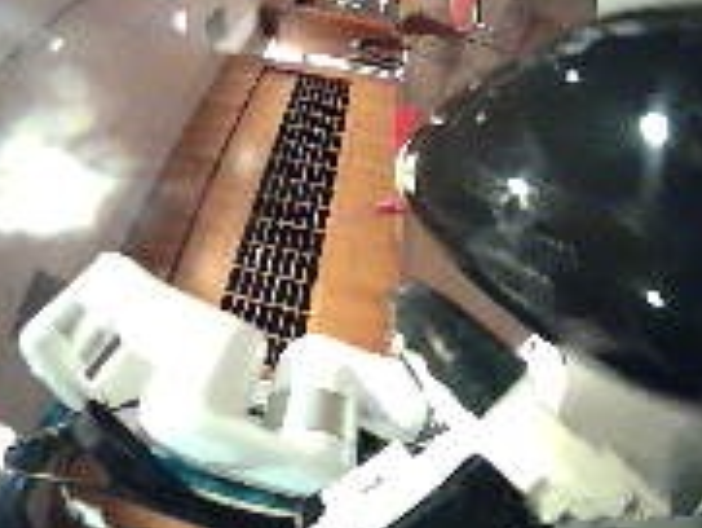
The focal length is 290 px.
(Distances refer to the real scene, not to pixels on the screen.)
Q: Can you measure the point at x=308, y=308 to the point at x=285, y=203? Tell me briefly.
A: 1.2 m or so.
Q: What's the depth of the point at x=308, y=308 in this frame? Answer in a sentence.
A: The camera is 3.1 m from the point at x=308, y=308.
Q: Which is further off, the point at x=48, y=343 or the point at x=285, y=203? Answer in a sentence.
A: The point at x=285, y=203, it's more distant.
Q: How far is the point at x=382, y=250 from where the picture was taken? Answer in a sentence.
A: It's 3.4 m away.
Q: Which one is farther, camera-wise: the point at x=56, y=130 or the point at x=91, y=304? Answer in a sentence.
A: I think the point at x=56, y=130.
